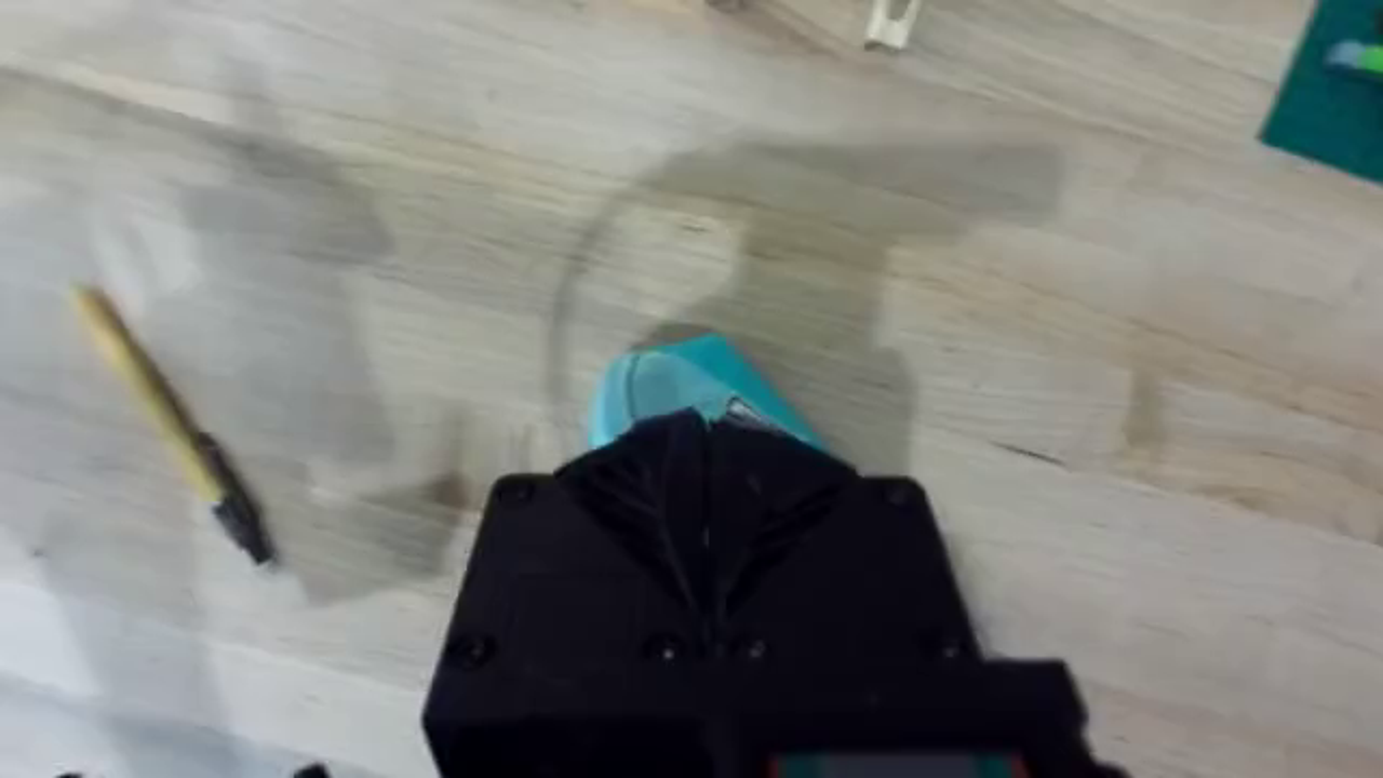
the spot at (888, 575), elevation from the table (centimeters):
23
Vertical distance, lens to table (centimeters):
34
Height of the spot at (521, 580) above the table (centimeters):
23
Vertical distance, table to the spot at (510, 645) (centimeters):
24
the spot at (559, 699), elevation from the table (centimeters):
26
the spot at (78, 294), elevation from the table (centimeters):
0
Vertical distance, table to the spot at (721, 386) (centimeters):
3
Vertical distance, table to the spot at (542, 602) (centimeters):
24
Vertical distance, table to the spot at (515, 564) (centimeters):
23
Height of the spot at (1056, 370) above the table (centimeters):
0
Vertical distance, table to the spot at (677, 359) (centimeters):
3
